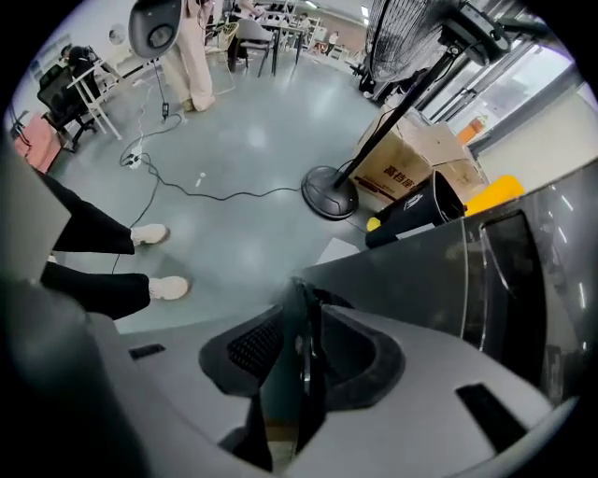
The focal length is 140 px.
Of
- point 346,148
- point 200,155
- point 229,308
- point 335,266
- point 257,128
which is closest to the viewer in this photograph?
point 335,266

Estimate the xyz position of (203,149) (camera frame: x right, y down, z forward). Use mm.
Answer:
(-683, -617, 780)

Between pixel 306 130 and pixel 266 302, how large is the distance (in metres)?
1.357

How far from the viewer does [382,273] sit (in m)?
0.118

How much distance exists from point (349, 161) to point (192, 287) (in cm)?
140.0

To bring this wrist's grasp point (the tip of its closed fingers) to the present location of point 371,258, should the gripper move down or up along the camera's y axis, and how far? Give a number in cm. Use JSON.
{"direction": "up", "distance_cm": 3.1}

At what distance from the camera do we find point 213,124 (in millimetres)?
854

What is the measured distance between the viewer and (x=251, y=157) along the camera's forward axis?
0.857 metres

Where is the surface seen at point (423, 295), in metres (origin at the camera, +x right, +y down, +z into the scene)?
(0.078, 0.037, 0.070)

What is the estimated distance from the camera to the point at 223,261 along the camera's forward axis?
2.171 ft

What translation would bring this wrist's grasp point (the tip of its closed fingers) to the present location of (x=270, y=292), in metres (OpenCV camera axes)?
(-0.147, 0.224, 0.574)

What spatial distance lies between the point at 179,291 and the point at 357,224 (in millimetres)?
1101

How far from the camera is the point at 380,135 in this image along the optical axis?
475mm

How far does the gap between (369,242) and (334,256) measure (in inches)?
11.03

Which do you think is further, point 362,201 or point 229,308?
point 362,201

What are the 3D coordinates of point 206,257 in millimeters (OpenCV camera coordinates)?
(-485, 99, 643)

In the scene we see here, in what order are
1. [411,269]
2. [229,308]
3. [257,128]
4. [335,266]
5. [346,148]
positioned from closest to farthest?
[411,269], [335,266], [229,308], [257,128], [346,148]

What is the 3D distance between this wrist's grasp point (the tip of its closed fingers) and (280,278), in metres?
0.634

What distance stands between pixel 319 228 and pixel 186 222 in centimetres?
76.5

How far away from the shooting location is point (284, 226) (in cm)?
79.3

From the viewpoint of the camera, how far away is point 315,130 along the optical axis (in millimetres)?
1103

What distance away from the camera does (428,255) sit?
0.079 meters

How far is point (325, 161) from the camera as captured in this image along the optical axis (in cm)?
101.2

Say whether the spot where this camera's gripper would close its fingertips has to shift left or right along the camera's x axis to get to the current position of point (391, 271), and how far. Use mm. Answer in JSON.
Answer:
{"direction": "right", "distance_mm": 85}

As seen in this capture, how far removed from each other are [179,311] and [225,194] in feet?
2.229

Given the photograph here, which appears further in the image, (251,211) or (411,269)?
(251,211)

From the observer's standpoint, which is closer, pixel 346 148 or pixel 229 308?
pixel 229 308
